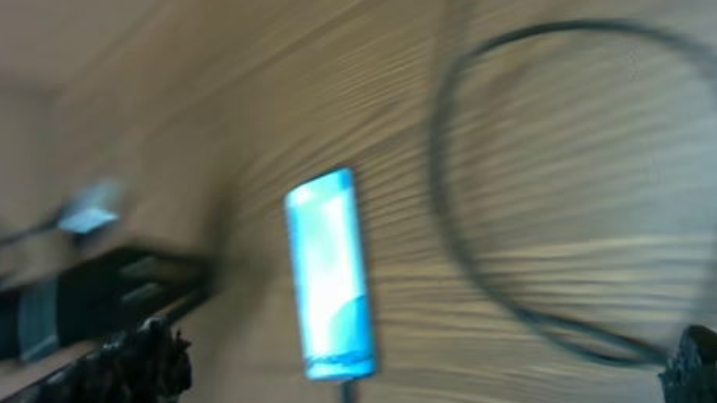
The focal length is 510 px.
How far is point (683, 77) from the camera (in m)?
0.259
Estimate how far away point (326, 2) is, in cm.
44.8
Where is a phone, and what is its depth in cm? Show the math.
Position in the image: (321, 207)
Edge pixels: (317, 176), (342, 377)
Size in the image = √((342 − 317)² + (377 − 176)²) = 203 px
True size ≈ 15.7 cm
Distance = focal length × true size ÷ size in the image = 510 × 15.7 ÷ 203 = 39.4 cm
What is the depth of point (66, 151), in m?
0.867
